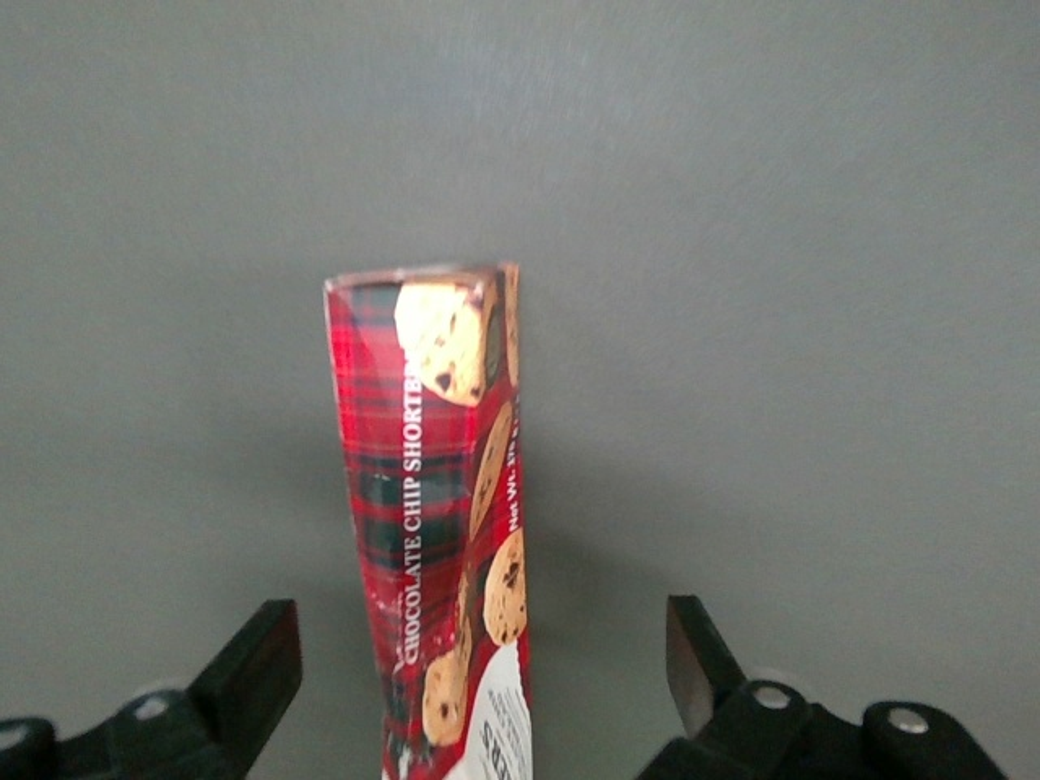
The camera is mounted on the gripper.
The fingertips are 3.6 in off the table.
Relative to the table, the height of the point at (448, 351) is 3.3 in.
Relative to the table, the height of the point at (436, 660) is 3.2 in.
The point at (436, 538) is 3.2 in above the table.
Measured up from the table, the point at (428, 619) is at 3.3 in.
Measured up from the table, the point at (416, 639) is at 3.3 in.
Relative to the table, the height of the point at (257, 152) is 0.0 in.
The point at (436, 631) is 3.2 in above the table.
